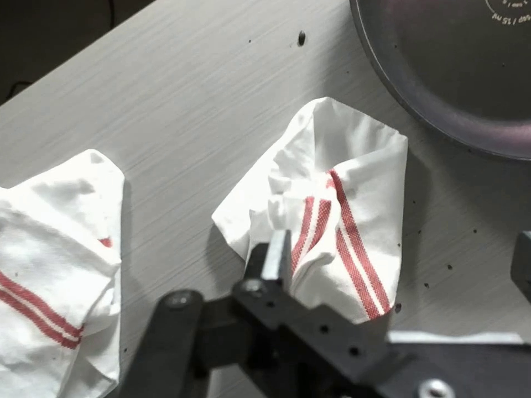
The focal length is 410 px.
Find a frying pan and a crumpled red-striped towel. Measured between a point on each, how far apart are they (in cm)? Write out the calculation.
Frying pan: at (512, 89), depth ≈ 36.5 cm
Crumpled red-striped towel: at (368, 210), depth ≈ 35.6 cm
Difference across the image ≈ 17.0 cm
Depth difference = 36.5 − 35.6 = 0.9 cm
Straight-line distance = √(difference across the image² + depth difference²) = √(17.0² + 0.9²) = 17.0 cm
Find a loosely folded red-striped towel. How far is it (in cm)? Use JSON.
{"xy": [26, 249], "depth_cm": 36.1}
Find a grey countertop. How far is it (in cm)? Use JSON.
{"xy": [152, 99], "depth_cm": 37.4}
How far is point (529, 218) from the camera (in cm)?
38.5
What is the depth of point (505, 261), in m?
0.39
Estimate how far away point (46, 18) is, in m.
1.23
